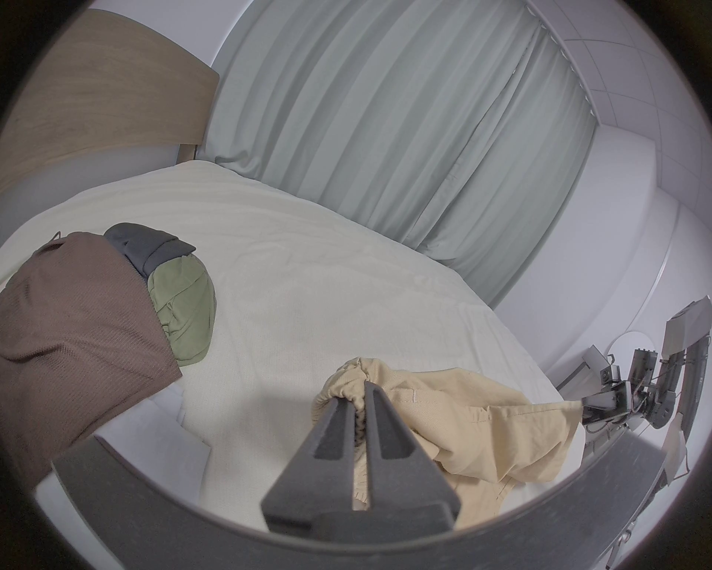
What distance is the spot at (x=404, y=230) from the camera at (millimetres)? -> approx. 1259 millimetres
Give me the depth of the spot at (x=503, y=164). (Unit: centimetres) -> approx. 100.7 centimetres
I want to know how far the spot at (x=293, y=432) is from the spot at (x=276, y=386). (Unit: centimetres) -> approx. 5.5 centimetres
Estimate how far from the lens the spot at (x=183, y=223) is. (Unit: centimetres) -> approx. 31.1 centimetres
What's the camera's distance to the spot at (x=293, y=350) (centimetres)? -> approx. 24.2 centimetres
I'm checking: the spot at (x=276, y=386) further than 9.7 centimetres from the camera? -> yep
